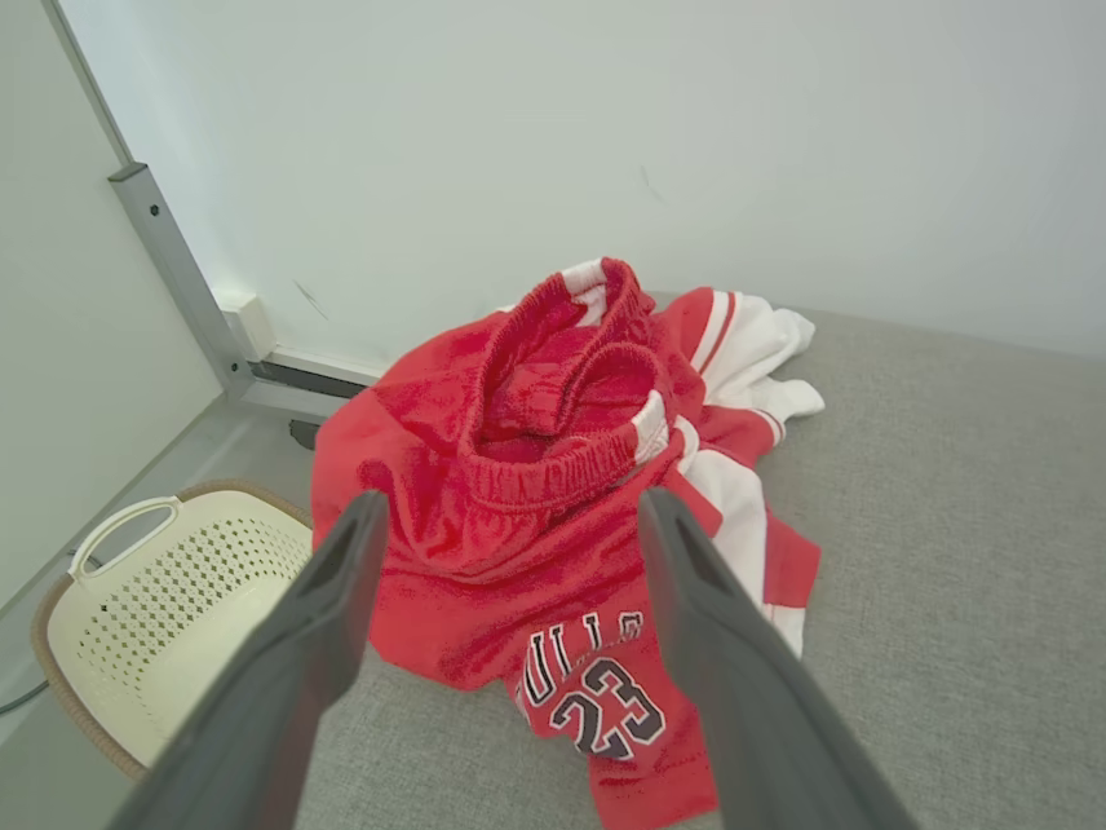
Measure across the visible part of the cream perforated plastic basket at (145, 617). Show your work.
True size ≈ 27.4 cm
Opposite edges: (71, 714), (247, 485)
Size in pixels = sqrt((247 - 71)^2 + (714 - 485)^2) = 289 px
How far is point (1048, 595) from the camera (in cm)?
25.1
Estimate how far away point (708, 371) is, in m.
0.344
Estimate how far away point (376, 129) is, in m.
0.633
